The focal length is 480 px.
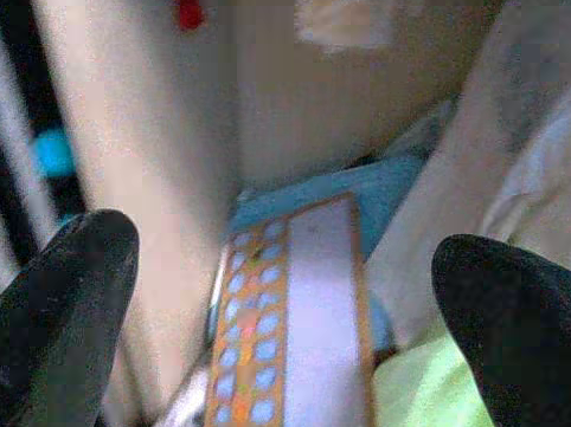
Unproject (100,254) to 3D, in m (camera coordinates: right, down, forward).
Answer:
(-0.031, 0.007, 0.079)

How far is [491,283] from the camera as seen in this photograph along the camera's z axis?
85 millimetres

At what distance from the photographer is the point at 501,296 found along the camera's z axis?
81 mm

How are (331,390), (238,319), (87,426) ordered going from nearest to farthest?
(87,426), (331,390), (238,319)

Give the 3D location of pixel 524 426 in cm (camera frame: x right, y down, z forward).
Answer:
(3.5, 3.2, 7.4)

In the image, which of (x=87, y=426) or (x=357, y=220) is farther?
(x=357, y=220)

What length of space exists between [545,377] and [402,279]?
509 millimetres

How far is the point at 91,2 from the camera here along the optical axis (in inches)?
13.58

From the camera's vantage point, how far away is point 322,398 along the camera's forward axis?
1.718 feet

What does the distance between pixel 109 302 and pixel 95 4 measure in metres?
0.33

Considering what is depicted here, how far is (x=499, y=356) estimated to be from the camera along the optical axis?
0.264 feet

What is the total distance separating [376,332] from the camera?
0.56 meters

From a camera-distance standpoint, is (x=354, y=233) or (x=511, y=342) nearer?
(x=511, y=342)

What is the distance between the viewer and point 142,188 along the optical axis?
1.514 feet

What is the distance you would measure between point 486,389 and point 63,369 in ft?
0.23

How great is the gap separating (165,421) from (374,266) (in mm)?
312

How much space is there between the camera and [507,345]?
0.256 ft

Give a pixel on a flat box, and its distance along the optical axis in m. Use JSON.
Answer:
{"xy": [284, 367], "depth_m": 0.570}
